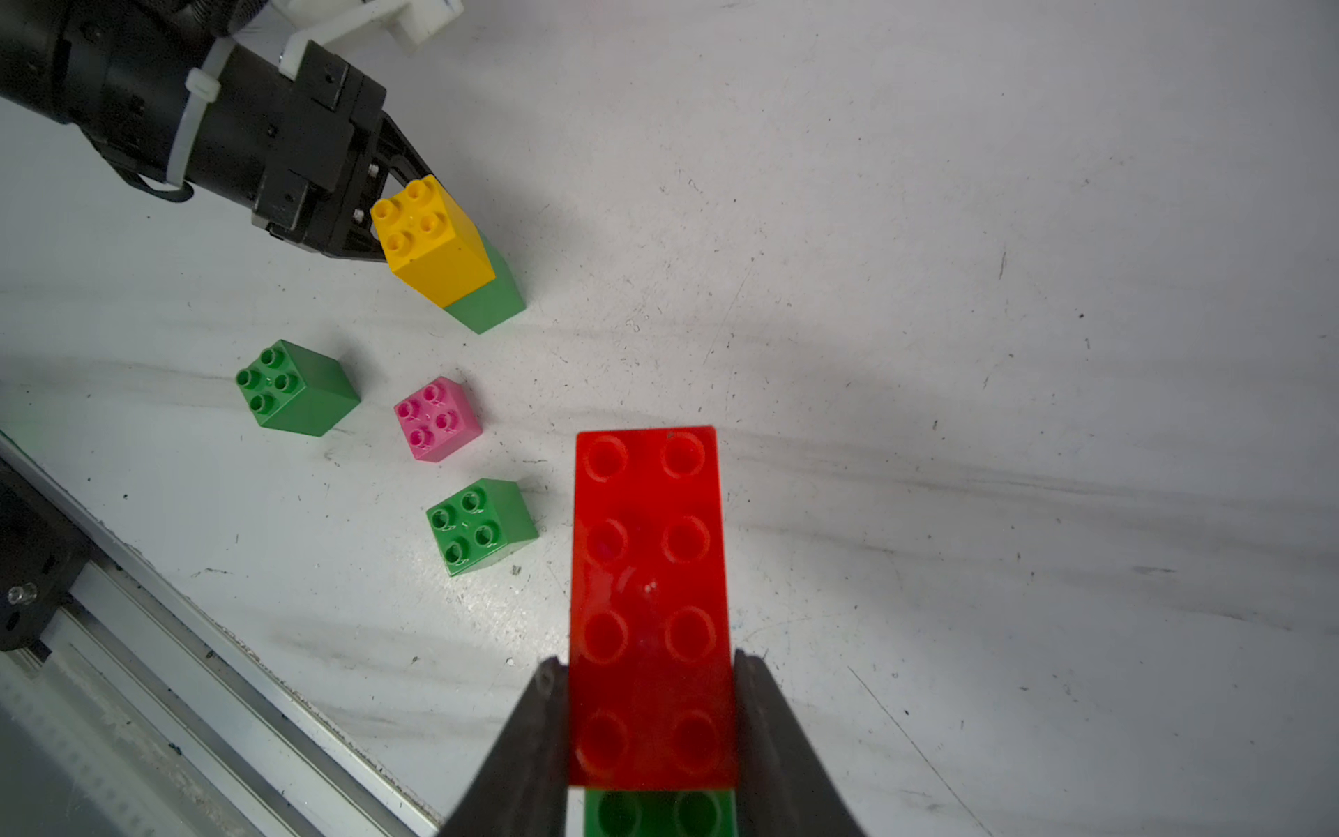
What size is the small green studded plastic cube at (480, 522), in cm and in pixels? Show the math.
Real size ≈ 3.4 cm
Opposite edges: (466, 488), (496, 561)
Size in pixels = sqrt((496 - 466)^2 + (561 - 488)^2) = 79 px
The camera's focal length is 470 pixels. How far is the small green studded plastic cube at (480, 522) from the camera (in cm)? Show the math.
Distance = focal length * real size / size in pixels = 470 * 3.4 / 79 = 20.2 cm
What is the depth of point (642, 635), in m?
0.09
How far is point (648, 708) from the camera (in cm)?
8.4
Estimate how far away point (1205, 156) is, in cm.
23.9
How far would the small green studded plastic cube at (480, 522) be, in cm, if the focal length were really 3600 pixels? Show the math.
Distance = focal length * real size / size in pixels = 3600 * 3.4 / 79 = 154.9 cm
